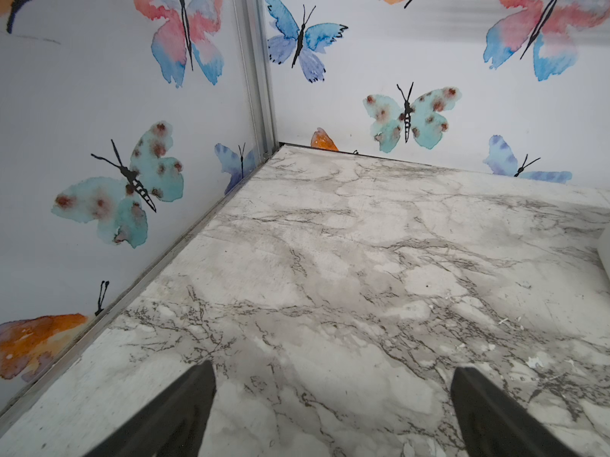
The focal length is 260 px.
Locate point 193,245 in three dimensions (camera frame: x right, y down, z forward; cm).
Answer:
(-12.2, 1.8, 30.0)

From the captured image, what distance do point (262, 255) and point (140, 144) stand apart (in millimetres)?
188

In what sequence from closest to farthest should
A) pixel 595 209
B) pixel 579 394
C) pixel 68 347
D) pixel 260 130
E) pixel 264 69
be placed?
pixel 579 394, pixel 68 347, pixel 595 209, pixel 264 69, pixel 260 130

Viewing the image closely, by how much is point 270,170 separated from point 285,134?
0.141m

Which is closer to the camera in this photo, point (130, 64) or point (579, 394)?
point (579, 394)

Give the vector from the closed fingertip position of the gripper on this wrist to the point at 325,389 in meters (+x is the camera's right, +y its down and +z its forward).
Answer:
(0.005, 0.056, 0.088)

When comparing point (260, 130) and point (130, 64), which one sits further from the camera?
point (260, 130)

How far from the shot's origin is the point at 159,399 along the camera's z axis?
3.13 inches

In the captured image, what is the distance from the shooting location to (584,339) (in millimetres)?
189

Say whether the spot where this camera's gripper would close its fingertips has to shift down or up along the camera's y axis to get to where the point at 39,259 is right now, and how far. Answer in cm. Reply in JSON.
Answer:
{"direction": "up", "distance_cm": 2.6}

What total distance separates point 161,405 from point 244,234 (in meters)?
0.238

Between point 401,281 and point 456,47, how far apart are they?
337 mm

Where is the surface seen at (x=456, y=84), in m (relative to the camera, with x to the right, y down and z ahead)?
(0.233, -0.207, 0.374)

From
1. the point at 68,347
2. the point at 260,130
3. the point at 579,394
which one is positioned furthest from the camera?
the point at 260,130

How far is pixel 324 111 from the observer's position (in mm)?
475

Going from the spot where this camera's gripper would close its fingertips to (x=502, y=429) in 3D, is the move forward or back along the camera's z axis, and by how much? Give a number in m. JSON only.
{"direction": "back", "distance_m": 0.032}

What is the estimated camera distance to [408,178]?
0.387 meters

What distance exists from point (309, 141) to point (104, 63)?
319 millimetres

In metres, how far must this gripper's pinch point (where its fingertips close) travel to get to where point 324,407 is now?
0.102

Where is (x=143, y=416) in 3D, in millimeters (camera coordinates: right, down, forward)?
(-43, 48, 74)

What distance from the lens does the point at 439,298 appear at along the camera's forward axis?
22.8 centimetres

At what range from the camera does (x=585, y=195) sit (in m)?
0.335

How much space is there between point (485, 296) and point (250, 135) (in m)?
0.450

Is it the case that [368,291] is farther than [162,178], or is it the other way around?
[162,178]

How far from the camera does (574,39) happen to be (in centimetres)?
30.1

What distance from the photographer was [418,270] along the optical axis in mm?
254

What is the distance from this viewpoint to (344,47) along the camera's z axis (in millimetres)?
408
